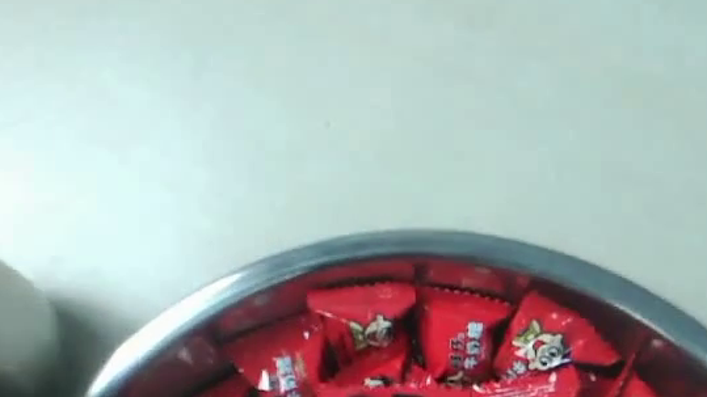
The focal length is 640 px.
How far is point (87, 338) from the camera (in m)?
0.211
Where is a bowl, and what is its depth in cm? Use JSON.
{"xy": [171, 357], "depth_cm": 17.7}
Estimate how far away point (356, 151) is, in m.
0.220
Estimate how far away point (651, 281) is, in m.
0.206
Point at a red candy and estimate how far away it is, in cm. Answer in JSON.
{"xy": [546, 337], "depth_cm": 17.7}
